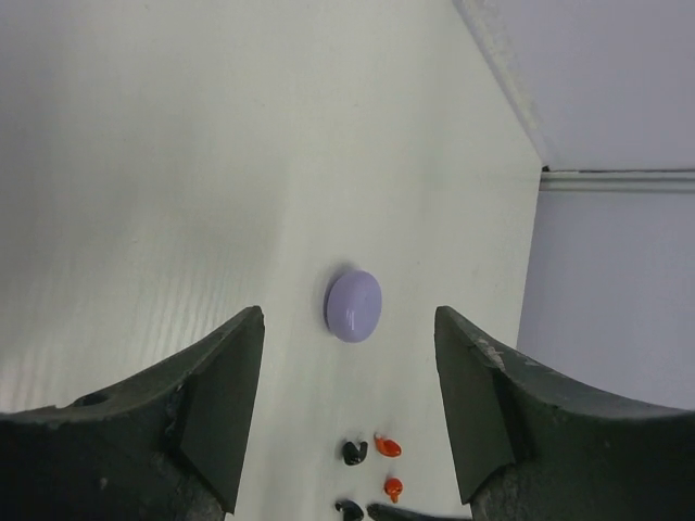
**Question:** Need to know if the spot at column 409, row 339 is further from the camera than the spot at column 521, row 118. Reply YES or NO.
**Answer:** NO

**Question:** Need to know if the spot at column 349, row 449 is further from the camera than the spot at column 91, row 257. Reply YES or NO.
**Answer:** YES

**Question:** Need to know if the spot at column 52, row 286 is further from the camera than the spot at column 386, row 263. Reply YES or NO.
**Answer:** NO

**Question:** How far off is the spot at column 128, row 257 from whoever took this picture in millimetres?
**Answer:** 169

